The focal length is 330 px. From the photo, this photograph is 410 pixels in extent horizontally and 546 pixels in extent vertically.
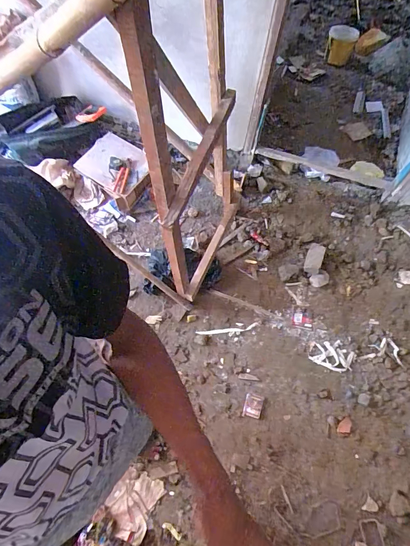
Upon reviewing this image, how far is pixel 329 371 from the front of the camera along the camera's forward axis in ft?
4.651

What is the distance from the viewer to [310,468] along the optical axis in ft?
4.093

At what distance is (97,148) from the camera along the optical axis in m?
1.719

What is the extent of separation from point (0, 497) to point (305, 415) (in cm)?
128.3

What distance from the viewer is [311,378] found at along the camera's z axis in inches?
55.38

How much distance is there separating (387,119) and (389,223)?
0.674m

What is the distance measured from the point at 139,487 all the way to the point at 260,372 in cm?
64.0

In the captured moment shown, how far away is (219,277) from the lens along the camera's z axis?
5.271ft

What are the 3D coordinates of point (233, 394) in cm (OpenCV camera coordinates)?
(12.0, 51.4, 137.6)

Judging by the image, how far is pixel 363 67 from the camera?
82.62 inches

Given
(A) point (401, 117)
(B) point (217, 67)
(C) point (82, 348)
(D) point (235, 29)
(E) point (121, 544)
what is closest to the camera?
(C) point (82, 348)

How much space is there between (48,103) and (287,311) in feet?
5.378

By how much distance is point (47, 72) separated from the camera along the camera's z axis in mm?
1666

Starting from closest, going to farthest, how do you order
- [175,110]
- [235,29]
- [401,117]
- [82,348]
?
1. [82,348]
2. [235,29]
3. [175,110]
4. [401,117]

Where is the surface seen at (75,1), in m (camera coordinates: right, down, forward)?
(-0.199, -0.419, 0.501)

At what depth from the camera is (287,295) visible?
1.553m

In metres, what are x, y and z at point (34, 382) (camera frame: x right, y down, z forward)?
(-0.129, 0.083, 0.246)

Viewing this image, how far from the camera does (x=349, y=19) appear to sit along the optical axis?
2.188 meters

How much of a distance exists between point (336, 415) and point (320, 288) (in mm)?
564

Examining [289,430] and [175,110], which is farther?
[175,110]

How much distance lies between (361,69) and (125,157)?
1635 mm

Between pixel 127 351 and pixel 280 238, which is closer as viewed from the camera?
pixel 127 351

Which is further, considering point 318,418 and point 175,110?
point 175,110
